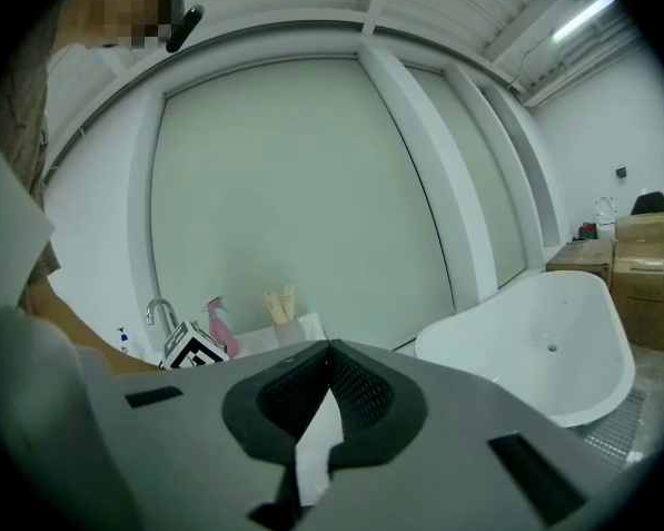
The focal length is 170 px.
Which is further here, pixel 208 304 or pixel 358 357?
pixel 208 304

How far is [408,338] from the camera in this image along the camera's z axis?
830 millimetres

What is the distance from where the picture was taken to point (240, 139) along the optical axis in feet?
2.44

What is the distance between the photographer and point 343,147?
0.81 meters

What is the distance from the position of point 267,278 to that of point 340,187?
22.73 inches

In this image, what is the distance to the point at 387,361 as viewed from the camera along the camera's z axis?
81mm

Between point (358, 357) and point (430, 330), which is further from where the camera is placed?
point (430, 330)

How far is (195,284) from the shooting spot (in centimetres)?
70.2

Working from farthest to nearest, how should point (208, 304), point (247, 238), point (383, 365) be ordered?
point (247, 238) → point (208, 304) → point (383, 365)

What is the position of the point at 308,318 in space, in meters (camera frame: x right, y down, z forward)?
(-0.089, 0.204, 0.623)

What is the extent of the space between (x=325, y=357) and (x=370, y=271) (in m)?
0.74

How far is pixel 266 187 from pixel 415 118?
37.29 inches

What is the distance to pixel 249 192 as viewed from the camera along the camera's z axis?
2.449 ft

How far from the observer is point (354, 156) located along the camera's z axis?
819mm

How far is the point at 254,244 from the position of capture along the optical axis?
74.6cm

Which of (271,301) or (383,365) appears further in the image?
(271,301)

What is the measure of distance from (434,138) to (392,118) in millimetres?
368

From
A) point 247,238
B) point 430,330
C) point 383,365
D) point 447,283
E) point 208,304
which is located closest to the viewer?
point 383,365

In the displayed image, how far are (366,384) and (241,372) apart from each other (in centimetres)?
6.0

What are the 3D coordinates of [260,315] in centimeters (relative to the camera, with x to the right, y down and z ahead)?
(-33.2, 23.6, 74.1)

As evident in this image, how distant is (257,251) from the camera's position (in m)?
0.75

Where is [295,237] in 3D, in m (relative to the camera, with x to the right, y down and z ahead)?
(-0.173, -0.130, 0.771)

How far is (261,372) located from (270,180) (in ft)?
2.90
